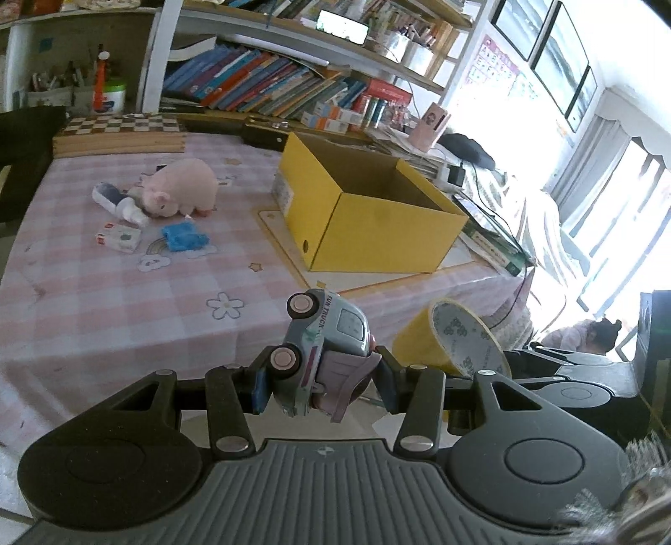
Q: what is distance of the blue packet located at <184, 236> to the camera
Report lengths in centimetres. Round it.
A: I'd say 35 cm.
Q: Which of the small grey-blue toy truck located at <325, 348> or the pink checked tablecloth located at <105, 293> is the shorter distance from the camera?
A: Should be the small grey-blue toy truck.
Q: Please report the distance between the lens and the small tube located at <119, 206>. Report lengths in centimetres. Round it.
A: About 34 cm from the camera.
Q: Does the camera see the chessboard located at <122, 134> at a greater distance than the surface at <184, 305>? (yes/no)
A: yes
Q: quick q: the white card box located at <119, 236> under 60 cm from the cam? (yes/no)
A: yes
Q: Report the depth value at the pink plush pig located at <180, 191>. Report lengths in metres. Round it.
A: Its depth is about 0.37 m.
